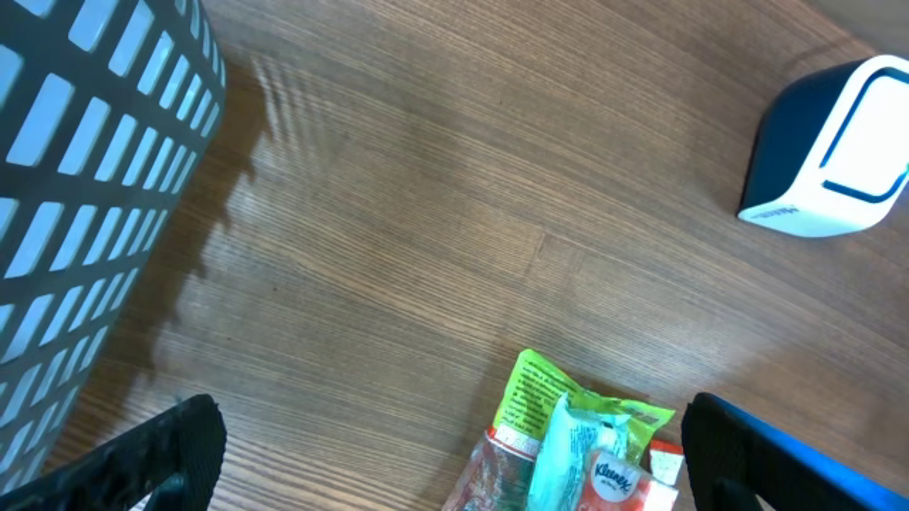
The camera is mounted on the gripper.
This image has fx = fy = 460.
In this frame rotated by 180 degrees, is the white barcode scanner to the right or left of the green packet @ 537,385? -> left
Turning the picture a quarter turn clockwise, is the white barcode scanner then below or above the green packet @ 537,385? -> below
